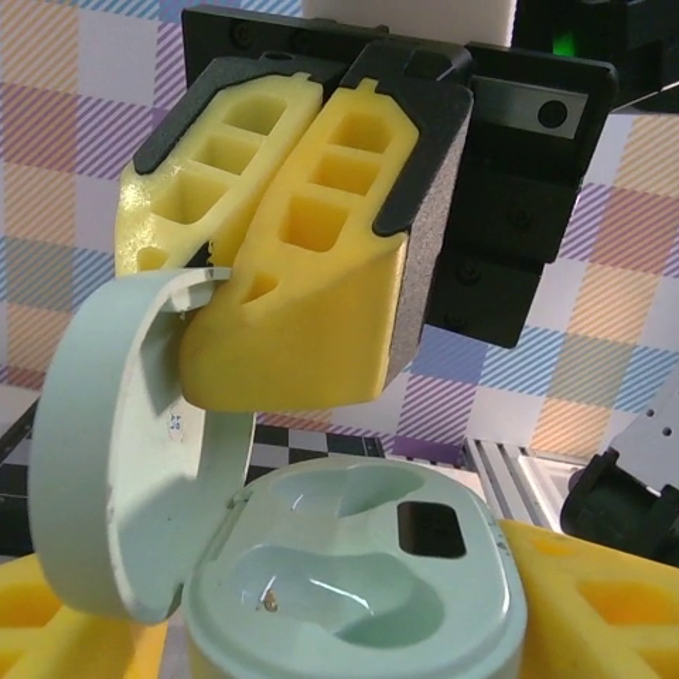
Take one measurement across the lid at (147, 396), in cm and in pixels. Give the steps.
Physical span ≈ 4.2 cm
Endpoints: (115, 616), (167, 270)
Span in the image = √((167 − 115)² + (616 − 270)²) = 350 px
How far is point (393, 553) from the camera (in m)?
0.080
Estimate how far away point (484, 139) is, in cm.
12.9
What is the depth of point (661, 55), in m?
0.185
